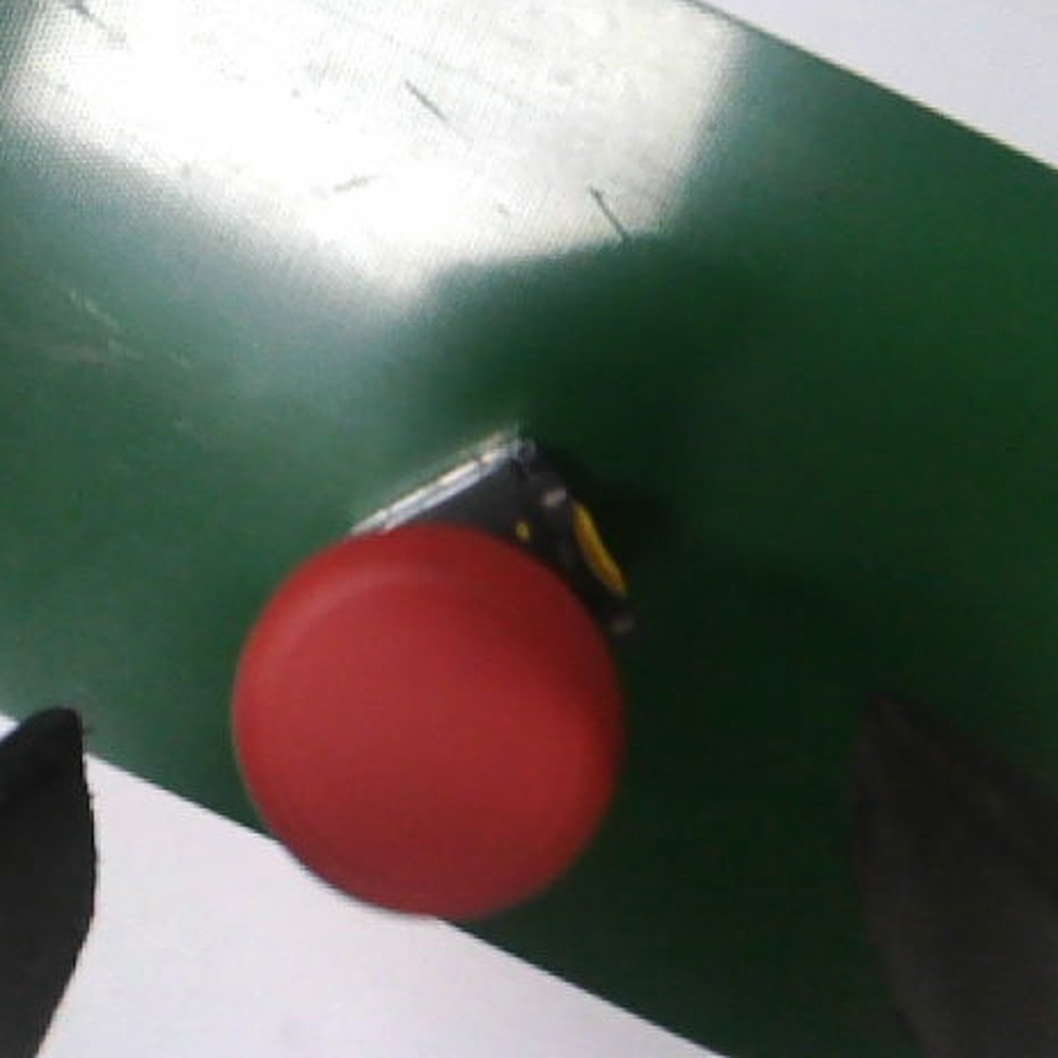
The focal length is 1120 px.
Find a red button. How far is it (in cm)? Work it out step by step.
Pixel: (424, 713)
Endpoints: (237, 681), (618, 757)
Size in pixels = √((618 - 237)² + (757 - 681)²) = 389 px
Real size ≈ 4.3 cm
Depth = focal length × real size / size in pixels = 1120 × 4.3 / 389 = 12.4 cm
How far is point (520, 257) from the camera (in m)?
0.174
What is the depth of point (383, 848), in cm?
12.0
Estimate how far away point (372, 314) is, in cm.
17.6
